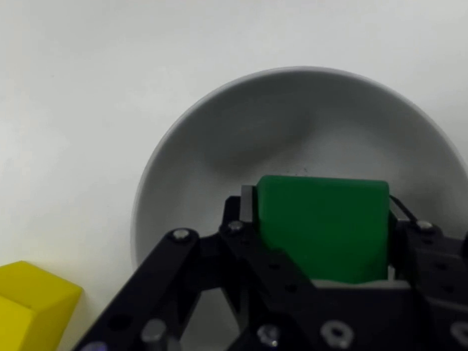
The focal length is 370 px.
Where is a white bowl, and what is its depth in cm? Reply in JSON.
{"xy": [304, 120], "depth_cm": 19.6}
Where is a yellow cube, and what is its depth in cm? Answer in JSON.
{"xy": [11, 304], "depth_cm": 19.9}
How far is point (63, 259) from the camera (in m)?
0.25
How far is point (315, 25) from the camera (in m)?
0.25
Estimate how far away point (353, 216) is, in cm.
14.2
